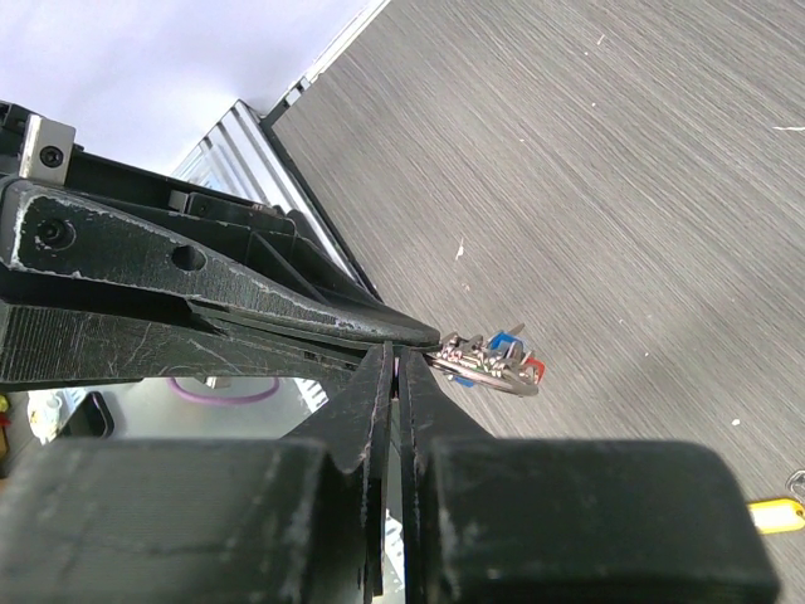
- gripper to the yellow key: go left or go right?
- right
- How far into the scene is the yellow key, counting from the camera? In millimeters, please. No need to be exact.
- around 32 mm
